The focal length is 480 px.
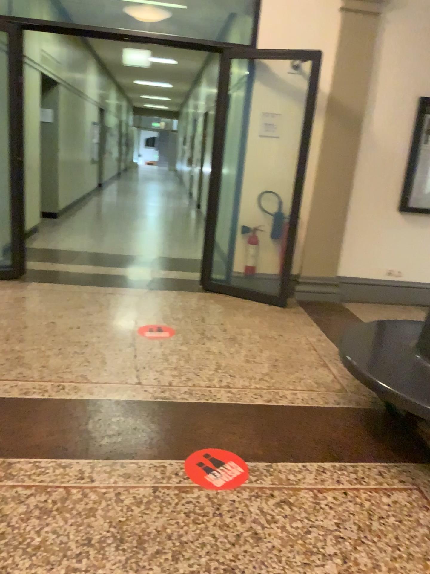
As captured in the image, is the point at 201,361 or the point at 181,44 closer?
the point at 201,361

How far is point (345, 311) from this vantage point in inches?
177

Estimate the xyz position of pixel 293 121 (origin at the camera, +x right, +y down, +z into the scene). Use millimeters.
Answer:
(775, -1559, 4676)

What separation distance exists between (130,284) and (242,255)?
1.19 meters

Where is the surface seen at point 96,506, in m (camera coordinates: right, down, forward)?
(-0.47, 0.89, 1.89)

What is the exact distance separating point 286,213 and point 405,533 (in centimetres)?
340

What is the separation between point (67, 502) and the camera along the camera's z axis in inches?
74.8

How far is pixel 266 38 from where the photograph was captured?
4473 millimetres

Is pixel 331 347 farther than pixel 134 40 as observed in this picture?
No

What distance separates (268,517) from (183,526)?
0.35 metres

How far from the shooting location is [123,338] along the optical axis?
11.6ft

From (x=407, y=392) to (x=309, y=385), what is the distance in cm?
99

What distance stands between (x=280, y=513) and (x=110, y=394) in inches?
47.5

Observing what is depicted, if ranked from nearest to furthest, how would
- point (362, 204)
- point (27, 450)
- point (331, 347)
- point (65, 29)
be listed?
point (27, 450)
point (331, 347)
point (65, 29)
point (362, 204)

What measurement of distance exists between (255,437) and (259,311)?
204cm

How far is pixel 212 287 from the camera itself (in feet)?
16.3

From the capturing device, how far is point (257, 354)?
3508 millimetres

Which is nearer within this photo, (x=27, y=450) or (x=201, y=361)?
(x=27, y=450)

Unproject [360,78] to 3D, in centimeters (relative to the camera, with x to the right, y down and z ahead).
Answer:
(140, -194, 459)

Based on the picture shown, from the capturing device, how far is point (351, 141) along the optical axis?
473 cm

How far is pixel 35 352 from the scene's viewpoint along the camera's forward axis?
125 inches

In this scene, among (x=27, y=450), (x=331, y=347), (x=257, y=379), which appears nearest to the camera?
(x=27, y=450)

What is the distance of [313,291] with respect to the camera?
16.2ft
